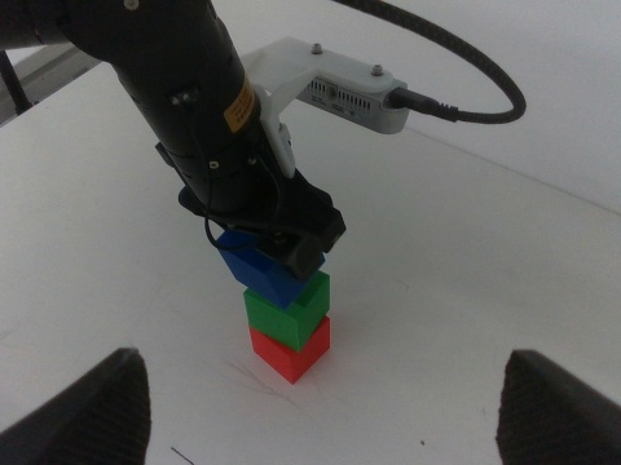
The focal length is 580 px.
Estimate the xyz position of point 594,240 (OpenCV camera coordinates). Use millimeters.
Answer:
(293, 9, 620)

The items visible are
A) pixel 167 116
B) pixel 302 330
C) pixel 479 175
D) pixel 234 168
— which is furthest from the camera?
pixel 479 175

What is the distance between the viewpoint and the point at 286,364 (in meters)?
0.495

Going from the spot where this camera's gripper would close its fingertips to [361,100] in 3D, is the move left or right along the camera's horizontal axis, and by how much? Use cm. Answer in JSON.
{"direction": "right", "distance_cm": 2.7}

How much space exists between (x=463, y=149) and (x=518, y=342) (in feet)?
0.851

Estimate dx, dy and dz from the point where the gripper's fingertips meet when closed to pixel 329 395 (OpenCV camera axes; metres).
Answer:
(0.014, 0.108, 0.386)

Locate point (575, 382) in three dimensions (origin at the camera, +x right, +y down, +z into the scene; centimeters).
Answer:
(4.5, 2.6, 10.2)

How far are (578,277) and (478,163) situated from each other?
0.177 metres

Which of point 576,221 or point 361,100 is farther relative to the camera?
point 576,221

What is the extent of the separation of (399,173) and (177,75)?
0.468 metres

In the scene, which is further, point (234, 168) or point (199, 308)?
point (199, 308)

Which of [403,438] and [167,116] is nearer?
[167,116]

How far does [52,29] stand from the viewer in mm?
212

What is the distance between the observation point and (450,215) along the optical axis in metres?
0.642

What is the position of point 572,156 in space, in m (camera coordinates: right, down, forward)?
(0.275, -0.079, 0.629)

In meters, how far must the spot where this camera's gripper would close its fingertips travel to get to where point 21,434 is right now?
0.058

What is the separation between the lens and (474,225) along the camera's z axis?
0.633m

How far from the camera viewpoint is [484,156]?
2.279 ft

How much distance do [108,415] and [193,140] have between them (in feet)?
0.655

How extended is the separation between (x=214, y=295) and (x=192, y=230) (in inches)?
3.50

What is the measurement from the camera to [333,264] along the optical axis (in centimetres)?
59.7

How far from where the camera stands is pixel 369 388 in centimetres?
51.0

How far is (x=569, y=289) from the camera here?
1.899 ft

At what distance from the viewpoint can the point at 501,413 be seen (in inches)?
4.70

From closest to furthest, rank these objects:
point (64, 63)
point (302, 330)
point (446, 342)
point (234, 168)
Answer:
point (234, 168) → point (302, 330) → point (446, 342) → point (64, 63)

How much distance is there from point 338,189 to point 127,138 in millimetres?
273

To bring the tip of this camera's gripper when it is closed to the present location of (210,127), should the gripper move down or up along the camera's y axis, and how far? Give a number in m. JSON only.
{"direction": "up", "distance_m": 0.082}
